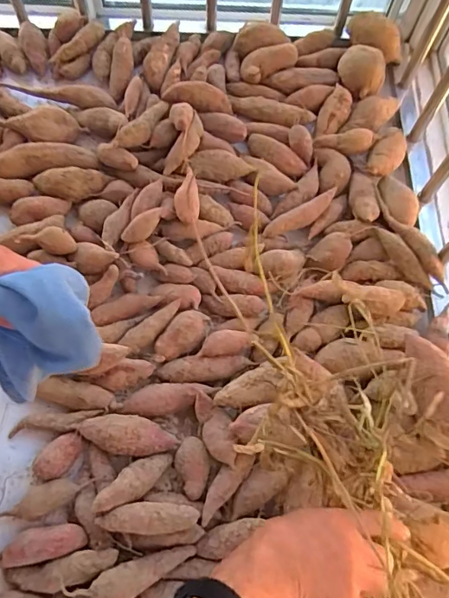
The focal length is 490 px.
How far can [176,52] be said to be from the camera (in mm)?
940

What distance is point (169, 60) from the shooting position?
0.926 m

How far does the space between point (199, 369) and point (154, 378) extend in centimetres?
7.3

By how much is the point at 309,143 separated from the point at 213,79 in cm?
24.0

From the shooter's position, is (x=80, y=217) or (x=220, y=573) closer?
(x=220, y=573)

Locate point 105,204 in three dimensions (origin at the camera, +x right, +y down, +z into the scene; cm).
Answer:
(-19.6, -15.7, 79.1)

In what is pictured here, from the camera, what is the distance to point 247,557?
430 millimetres

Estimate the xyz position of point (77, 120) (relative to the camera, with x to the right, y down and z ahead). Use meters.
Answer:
(-0.270, -0.328, 0.869)

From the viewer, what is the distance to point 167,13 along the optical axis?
1.026 meters

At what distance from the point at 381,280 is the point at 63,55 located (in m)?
0.726

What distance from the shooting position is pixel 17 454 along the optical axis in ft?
2.220

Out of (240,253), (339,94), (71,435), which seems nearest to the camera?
(71,435)

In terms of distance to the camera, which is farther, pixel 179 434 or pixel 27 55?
pixel 27 55

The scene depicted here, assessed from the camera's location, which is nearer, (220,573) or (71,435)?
(220,573)

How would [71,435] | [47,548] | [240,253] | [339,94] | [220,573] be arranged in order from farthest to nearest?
[339,94], [240,253], [71,435], [47,548], [220,573]

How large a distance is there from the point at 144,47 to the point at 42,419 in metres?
0.724

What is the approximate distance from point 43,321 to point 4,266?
7.7cm

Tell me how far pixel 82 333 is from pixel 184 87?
623 mm

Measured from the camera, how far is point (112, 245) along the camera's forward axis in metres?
0.754

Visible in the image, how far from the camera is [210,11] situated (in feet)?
3.293

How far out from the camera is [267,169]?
2.719ft

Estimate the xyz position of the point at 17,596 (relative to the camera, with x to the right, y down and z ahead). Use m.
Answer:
(-0.251, 0.360, 0.587)

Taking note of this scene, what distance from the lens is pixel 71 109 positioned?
0.884m
